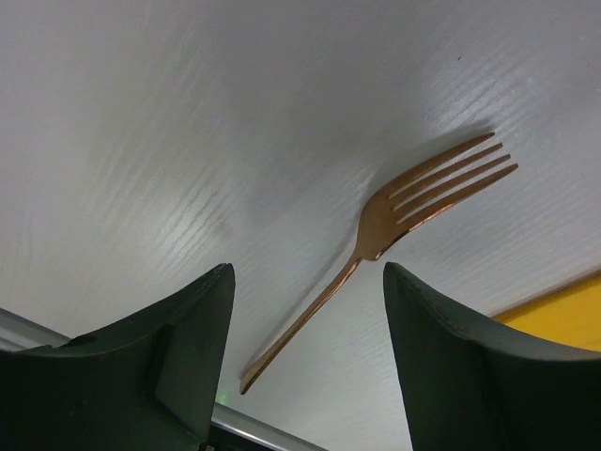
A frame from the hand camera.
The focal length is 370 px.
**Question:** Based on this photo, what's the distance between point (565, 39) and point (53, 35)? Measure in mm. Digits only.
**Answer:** 151

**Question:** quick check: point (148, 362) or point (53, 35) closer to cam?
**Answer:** point (148, 362)

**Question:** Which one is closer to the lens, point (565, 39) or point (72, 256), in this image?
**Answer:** point (565, 39)

